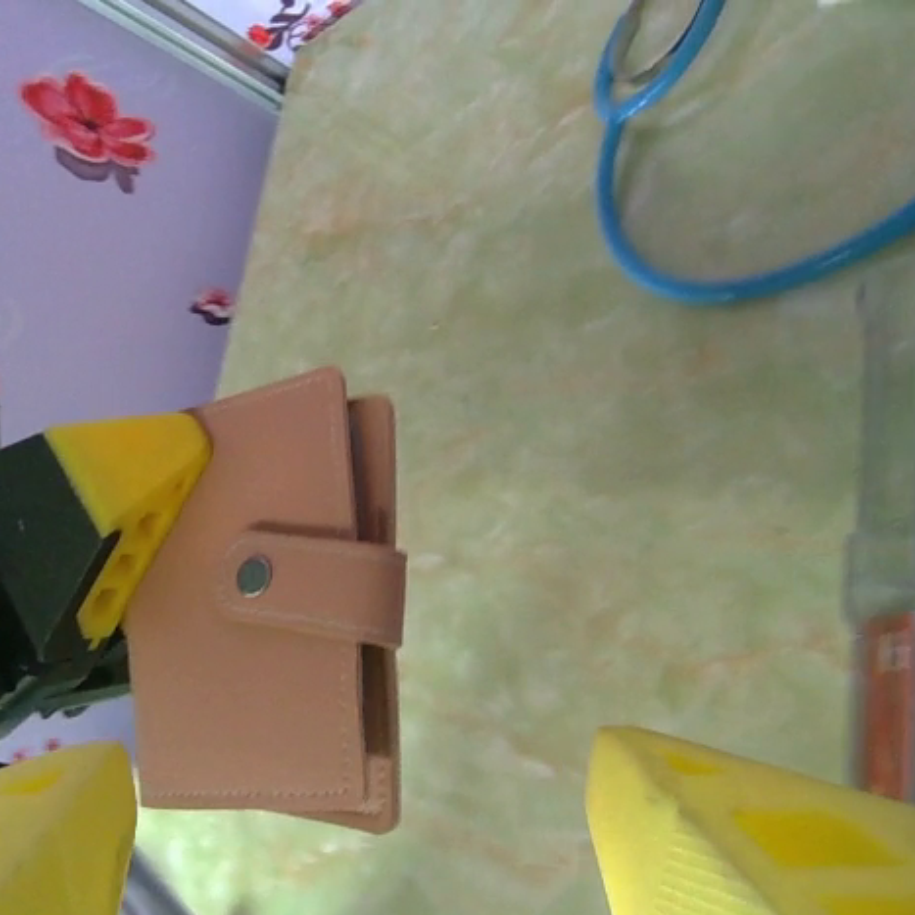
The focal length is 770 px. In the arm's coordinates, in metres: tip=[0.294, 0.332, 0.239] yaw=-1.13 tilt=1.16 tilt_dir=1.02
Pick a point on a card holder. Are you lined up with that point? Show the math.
Card holder: pixel (281, 647)
Going straight down, the gripper lands: right of the picture
Gap right in the picture ≈ -0.075 m
Gap up in the picture ≈ 0.034 m
Picture right, in the arm's axes = (cos(yaw), sin(yaw)) = (cos(-1.13), sin(-1.13)) = (0.427, -0.904)
Picture up, in the arm's axes = (-sin(yaw), cos(yaw)) = (0.904, 0.427)
Move = gap right * picture right + gap up * picture up = -0.075 * (0.427, -0.904) + 0.034 * (0.904, 0.427) = (-0.001, 0.082) m
Target = tip + move = (0.294, 0.332) + (-0.001, 0.082) = (0.293, 0.414) m
Distance to move = sqrt((-0.001)^2 + 0.082^2) = 0.082 m
Lined up (within 0.02 m)? 0.082 >= 0.02, so no
